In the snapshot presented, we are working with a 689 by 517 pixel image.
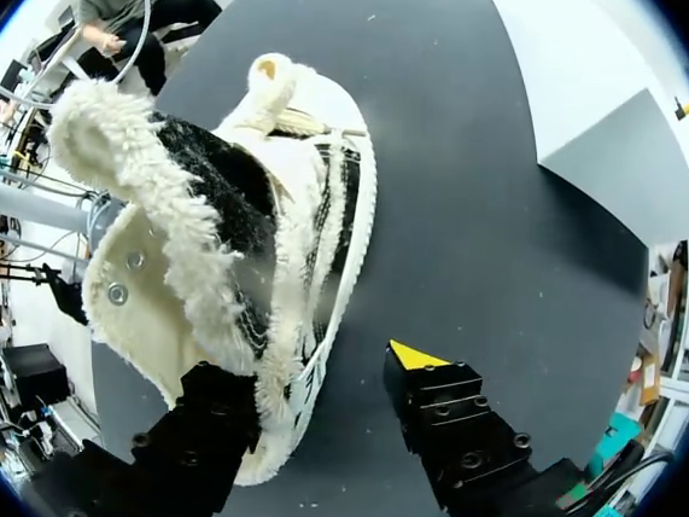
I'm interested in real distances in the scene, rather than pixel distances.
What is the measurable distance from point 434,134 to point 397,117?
31 mm

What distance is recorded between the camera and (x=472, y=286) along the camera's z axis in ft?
0.528

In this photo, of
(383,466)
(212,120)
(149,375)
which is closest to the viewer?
(149,375)

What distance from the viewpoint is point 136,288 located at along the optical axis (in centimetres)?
8.4

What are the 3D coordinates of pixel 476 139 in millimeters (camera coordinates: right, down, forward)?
(106, -94, 170)

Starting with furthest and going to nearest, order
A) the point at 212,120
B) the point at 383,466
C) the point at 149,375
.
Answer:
the point at 212,120, the point at 383,466, the point at 149,375

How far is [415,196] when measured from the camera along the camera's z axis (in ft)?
0.542

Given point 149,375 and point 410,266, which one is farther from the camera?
point 410,266

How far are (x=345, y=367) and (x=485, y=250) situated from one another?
0.413 feet

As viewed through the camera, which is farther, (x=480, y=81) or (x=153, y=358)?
(x=480, y=81)

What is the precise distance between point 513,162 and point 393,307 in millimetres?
156

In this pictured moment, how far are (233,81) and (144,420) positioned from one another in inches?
13.00

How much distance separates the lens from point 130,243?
0.077m

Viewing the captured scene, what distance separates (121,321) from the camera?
0.254 feet

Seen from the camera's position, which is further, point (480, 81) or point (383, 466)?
point (480, 81)

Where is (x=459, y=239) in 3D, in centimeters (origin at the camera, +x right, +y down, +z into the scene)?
(7.9, -1.3, 16.3)

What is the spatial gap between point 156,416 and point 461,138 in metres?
0.351

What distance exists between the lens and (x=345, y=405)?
0.506ft

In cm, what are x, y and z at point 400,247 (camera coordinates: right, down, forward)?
(3.6, -0.7, 16.2)

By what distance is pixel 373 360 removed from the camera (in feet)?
0.514

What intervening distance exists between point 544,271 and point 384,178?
0.498 feet

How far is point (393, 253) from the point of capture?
16.2cm

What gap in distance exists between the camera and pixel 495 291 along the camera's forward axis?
16.1 cm
